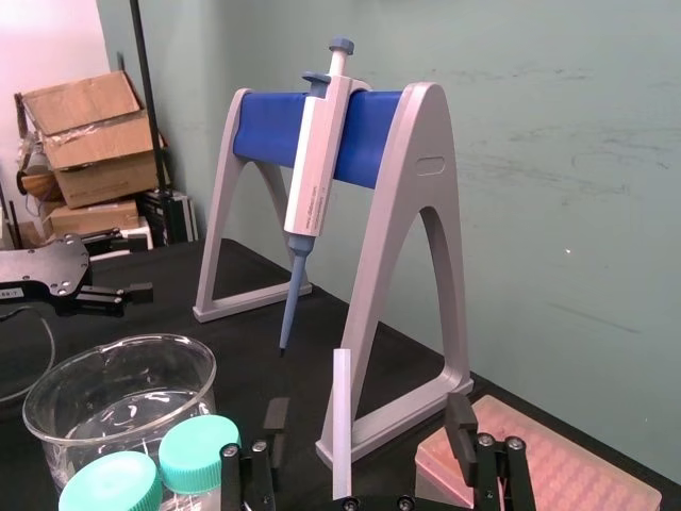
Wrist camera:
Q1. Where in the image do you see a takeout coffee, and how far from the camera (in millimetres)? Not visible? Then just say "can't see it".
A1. can't see it

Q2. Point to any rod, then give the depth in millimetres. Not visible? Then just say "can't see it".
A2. (341,427), 155 mm

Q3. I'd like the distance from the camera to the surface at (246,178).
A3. Around 1331 mm

